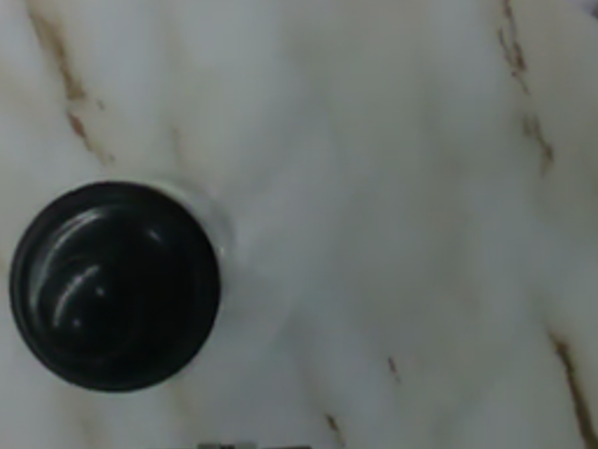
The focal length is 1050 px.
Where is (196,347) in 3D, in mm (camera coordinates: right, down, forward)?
(-31, 37, 320)

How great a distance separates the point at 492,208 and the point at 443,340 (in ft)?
0.189

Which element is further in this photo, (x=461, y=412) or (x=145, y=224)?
(x=461, y=412)

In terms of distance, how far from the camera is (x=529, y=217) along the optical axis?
1.417 ft

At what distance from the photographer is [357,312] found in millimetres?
432

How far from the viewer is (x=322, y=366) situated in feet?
1.419

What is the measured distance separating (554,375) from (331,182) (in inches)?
4.71

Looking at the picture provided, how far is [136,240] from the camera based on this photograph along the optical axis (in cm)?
31.0

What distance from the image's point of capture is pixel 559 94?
1.410 feet

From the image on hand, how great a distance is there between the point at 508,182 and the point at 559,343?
68 millimetres

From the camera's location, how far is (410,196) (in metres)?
0.429

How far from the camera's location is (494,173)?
43.0 cm

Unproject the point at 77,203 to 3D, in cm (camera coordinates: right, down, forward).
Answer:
(-6.7, -0.6, 31.7)

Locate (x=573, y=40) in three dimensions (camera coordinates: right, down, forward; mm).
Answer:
(111, -75, 429)

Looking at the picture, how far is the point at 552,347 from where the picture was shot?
43.5cm

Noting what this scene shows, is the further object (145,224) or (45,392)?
(45,392)

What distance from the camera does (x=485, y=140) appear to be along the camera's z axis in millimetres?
429

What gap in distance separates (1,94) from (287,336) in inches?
6.01

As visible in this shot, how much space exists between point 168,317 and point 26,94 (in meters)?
0.155

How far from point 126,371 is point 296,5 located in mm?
183

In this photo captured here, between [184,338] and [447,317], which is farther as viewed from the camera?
[447,317]
